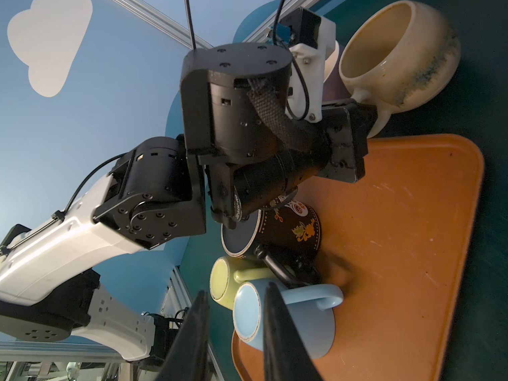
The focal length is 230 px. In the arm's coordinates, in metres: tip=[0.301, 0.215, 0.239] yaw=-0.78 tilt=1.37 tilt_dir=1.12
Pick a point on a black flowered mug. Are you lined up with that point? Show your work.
Black flowered mug: pixel (290, 230)
Spot straight below the gripper: (458, 348)
Error right in the picture ≈ -0.096 m
Error up in the picture ≈ 0.127 m
Picture right, in the arm's axes = (cos(yaw), sin(yaw)) = (cos(-0.78), sin(-0.78)) = (0.711, -0.703)
Picture up, in the arm's axes = (-sin(yaw), cos(yaw)) = (0.703, 0.711)
Move = error right * picture right + error up * picture up = -0.096 * (0.711, -0.703) + 0.127 * (0.703, 0.711) = (0.021, 0.158) m
New position = tip + move = (0.301, 0.215) + (0.021, 0.158) = (0.322, 0.373) m
Length of the move = sqrt(0.021^2 + 0.158^2) = 0.159 m
Lined up (within 0.02 m)? 0.159 >= 0.02, so no
